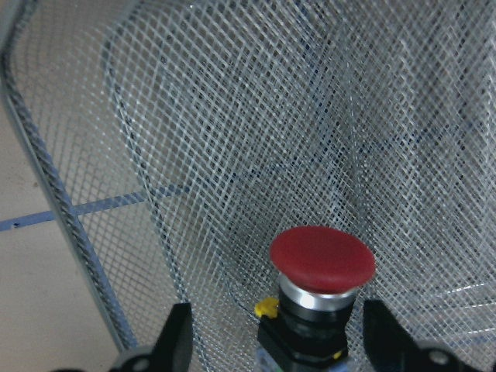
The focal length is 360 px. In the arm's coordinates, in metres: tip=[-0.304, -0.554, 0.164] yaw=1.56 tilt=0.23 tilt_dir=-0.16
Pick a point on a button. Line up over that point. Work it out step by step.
Button: pixel (322, 263)
Where the gripper would land: (273, 265)
Offset right in the picture ≈ 0.026 m
Offset up in the picture ≈ 0.005 m
Picture right, in the arm's axes = (cos(yaw), sin(yaw)) = (cos(1.56), sin(1.56)) = (0.011, 1.000)
Picture up, in the arm's axes = (-sin(yaw), cos(yaw)) = (-1.000, 0.011)
Move = offset right * picture right + offset up * picture up = 0.026 * (0.011, 1.000) + 0.005 * (-1.000, 0.011) = (-0.005, 0.026) m
Target = tip + move = (-0.304, -0.554) + (-0.005, 0.026) = (-0.309, -0.528) m
Distance to move = sqrt((-0.005)^2 + 0.026^2) = 0.026 m
Lined up before moving (within 0.02 m)? 0.026 >= 0.02, so no
